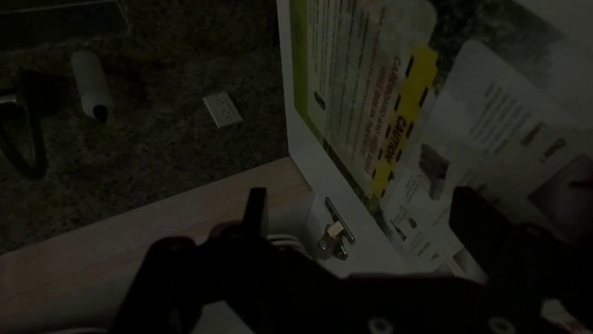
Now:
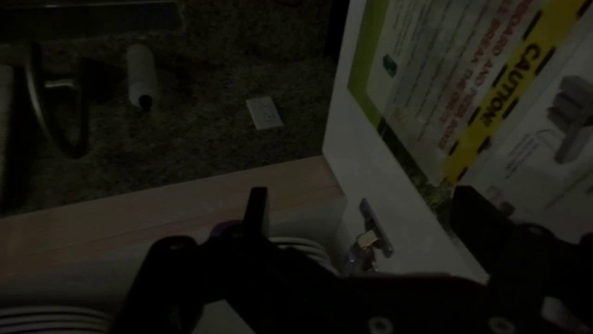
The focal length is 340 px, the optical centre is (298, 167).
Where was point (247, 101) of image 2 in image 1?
[204, 99]
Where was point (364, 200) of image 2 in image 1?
[327, 198]
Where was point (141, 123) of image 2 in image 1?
[98, 132]
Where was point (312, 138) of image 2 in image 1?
[272, 130]
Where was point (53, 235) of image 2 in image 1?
[46, 268]
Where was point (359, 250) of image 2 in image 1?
[329, 239]
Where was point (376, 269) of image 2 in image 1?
[345, 252]
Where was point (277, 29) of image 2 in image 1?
[225, 23]
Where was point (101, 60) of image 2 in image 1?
[43, 70]
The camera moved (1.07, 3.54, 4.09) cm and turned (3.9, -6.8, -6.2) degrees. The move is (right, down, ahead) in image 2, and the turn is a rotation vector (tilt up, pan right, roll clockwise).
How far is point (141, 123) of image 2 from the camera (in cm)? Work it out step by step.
In image 1: (98, 132)
Lens distortion: small
Without the rotation = (98, 132) rotated by (-3.9, 6.8, 6.2) degrees = (153, 139)
Parallax in y = 139 - 123 = 16 px
Pixels from centre = 139 - 167 = -28 px
Depth = (focal length · move down - pixels from centre · move ahead) / parallax = (340 · 3.54 - (-28) · 4.09) / 16 = (1203.6 - (-114.52)) / 16 = 1318.12 / 16 = 82.4 cm
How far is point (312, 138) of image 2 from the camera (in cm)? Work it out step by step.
In image 1: (272, 130)
Lens distortion: small
Without the rotation = (272, 130) rotated by (-3.9, 6.8, 6.2) degrees = (315, 153)
Parallax in y = 153 - 138 = 15 px
Pixels from centre = 153 - 167 = -14 px
Depth = (focal length · move down - pixels from centre · move ahead) / parallax = (340 · 3.54 - (-14) · 4.09) / 15 = (1203.6 - (-57.26)) / 15 = 1260.86 / 15 = 84.1 cm
